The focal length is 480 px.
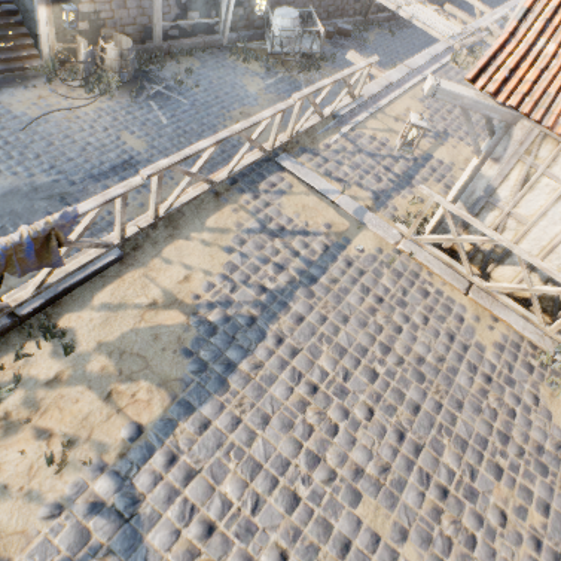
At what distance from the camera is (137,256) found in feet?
22.5

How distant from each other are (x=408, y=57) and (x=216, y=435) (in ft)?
71.2

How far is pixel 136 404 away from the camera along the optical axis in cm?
567

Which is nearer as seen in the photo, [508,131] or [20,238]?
[20,238]

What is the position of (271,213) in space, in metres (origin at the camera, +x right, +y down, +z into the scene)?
(-0.12, -1.17, 8.09)

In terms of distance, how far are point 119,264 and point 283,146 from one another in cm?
422

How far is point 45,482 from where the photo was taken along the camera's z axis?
502cm

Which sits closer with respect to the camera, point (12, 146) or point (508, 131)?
point (508, 131)

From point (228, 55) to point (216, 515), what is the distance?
16363 mm

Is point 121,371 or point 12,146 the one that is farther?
point 12,146

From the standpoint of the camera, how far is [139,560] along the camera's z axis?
482 cm

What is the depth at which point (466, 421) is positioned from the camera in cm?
658

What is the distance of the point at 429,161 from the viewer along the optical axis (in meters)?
10.4

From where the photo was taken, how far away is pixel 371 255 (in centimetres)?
809

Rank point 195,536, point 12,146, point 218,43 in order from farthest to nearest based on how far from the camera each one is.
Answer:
point 218,43
point 12,146
point 195,536

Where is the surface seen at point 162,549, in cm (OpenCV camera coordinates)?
(-110, 256, 491)

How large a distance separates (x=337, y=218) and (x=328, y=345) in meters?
2.67

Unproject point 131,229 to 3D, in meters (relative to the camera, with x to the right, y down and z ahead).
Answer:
(-2.06, -0.74, 6.87)

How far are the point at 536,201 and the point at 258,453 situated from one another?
5.47 metres

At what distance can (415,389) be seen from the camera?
6693 mm

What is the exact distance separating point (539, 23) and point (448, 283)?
167 inches

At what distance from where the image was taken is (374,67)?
43.8 feet

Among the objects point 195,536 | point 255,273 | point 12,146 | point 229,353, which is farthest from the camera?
point 12,146
